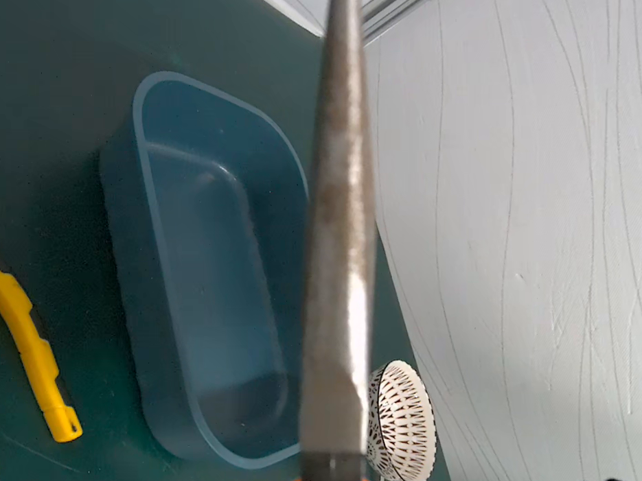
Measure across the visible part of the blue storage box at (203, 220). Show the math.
True span ≈ 24.0 cm
Edge pixels: (203, 84), (203, 458)
Apparent span = 458 − 84 = 374 px
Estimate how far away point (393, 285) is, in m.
0.648
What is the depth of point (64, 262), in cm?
27.7
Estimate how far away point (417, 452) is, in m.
0.478
